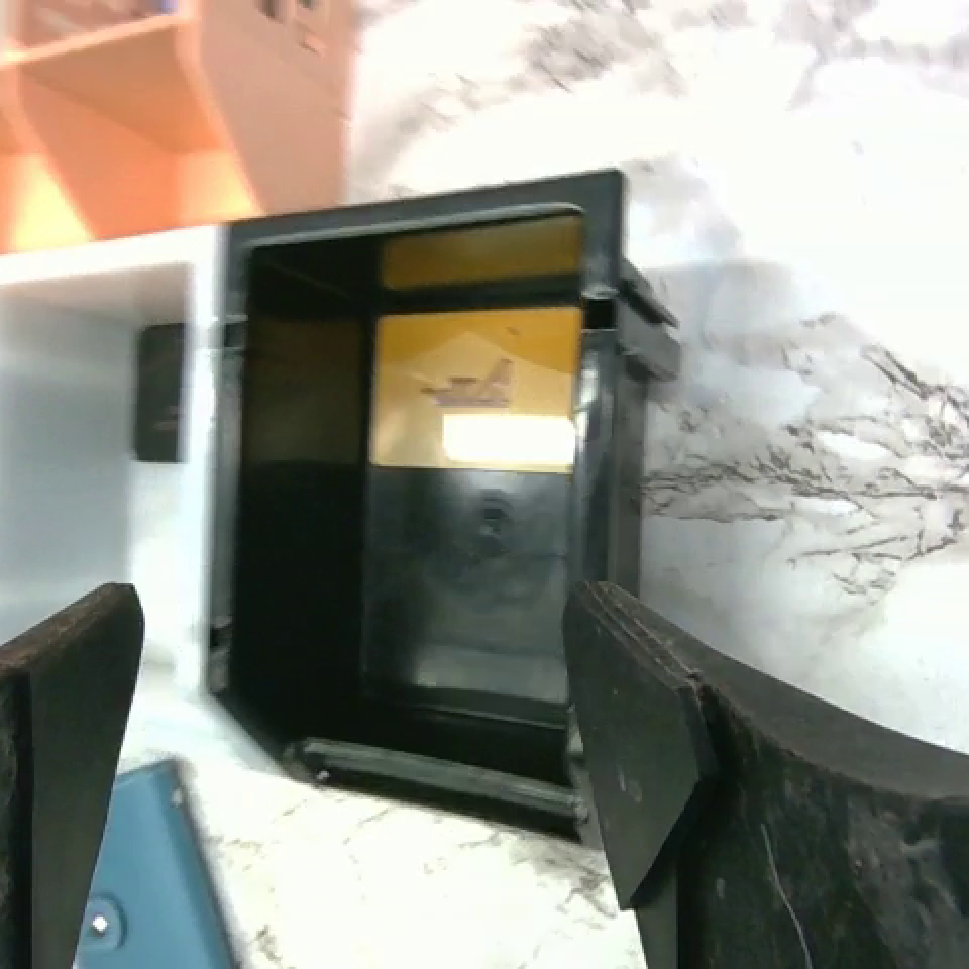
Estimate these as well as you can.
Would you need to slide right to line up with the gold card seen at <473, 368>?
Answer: yes
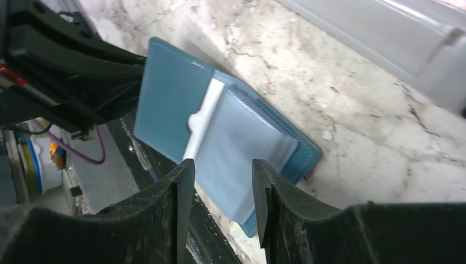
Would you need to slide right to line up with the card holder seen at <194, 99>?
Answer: no
